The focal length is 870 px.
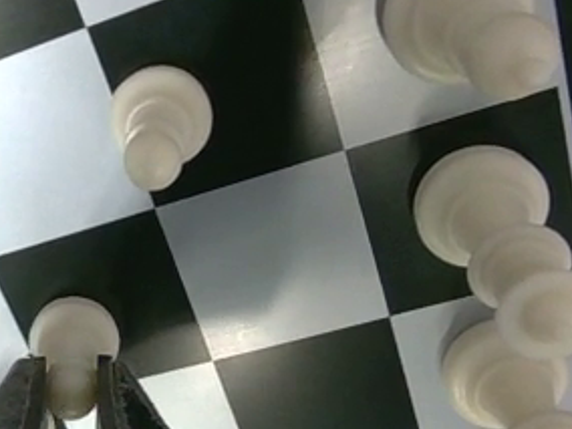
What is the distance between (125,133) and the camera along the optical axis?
0.13m

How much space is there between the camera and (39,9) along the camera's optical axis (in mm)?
130

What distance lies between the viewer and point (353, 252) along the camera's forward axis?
5.92 inches

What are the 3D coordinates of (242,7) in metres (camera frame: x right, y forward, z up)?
(-0.007, 0.133, 0.031)

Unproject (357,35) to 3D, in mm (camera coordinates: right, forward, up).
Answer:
(10, 136, 26)

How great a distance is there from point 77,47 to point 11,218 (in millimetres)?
32

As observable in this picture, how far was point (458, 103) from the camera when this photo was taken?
0.464 feet

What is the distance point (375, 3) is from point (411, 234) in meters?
0.04

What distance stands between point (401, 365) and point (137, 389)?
5.5 cm

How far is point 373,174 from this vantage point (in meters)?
0.14

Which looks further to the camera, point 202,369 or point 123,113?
point 202,369

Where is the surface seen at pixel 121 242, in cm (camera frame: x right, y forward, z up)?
(-2.8, 14.6, -0.5)

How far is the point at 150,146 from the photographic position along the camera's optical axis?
0.12 meters

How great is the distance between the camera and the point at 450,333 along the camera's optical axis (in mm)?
158

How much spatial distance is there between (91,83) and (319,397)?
0.07 m

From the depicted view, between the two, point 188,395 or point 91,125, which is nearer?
point 91,125

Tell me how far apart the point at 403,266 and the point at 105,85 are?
0.06 meters

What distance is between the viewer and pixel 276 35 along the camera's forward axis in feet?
0.44

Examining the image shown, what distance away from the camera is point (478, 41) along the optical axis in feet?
0.36

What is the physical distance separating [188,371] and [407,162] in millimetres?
53
